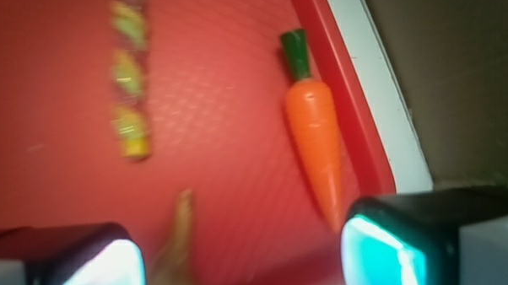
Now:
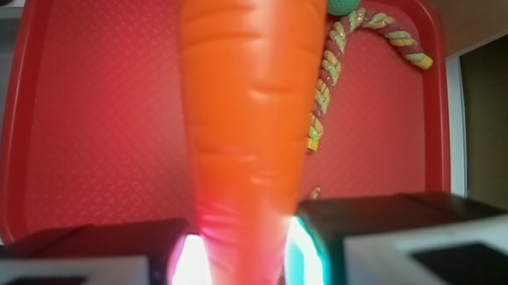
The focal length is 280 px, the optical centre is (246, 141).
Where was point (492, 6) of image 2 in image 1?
out of view
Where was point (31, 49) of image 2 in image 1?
out of view
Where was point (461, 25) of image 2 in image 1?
out of view
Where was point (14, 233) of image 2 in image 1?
out of view
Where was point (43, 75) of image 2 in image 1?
out of view
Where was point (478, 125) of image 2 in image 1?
[388, 14]
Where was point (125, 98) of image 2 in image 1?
out of view
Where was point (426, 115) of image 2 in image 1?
[307, 32]
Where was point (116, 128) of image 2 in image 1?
out of view
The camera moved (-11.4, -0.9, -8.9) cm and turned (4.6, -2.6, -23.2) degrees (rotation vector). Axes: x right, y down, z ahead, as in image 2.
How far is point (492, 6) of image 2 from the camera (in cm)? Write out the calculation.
Same point in image 1: out of view, so can't triangulate
Depth ≈ 21.8 cm
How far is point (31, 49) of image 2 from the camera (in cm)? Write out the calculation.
Same point in image 1: out of view, so can't triangulate
Depth ≈ 24.4 cm
